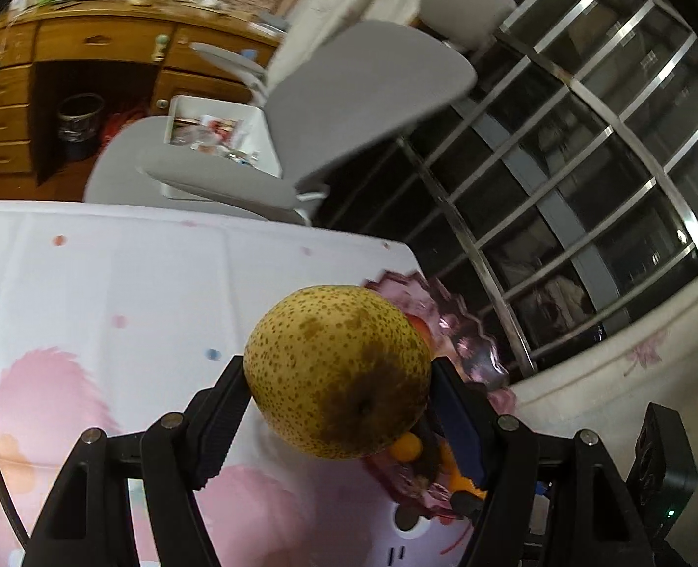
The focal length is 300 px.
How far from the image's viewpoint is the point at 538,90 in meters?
0.406

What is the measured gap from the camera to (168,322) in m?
0.228

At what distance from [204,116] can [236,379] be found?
30.67 inches

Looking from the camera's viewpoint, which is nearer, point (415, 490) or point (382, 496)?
point (415, 490)

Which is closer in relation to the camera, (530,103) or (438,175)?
(530,103)

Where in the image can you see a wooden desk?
[93,45]

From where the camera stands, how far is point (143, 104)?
88.1 cm

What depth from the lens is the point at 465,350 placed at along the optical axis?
14.97 inches

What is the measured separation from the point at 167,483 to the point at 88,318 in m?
0.223

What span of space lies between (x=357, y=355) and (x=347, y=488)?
225 mm

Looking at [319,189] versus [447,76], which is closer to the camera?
[447,76]

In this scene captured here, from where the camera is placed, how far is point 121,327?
19.8 centimetres

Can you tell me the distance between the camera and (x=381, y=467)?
19.6 centimetres

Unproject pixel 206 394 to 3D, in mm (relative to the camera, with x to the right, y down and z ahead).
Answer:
(-46, 36, 85)

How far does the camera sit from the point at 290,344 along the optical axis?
0.089 meters

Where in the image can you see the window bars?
[584, 148]

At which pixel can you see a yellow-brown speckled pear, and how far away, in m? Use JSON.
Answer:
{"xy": [338, 369], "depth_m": 0.085}

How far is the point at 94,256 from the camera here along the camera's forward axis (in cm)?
20.7

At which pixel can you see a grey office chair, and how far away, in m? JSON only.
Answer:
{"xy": [368, 99], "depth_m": 0.453}

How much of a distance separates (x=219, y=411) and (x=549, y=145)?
59.5 centimetres

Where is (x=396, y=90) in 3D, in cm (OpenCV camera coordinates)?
(8.1, -31.8, 42.1)
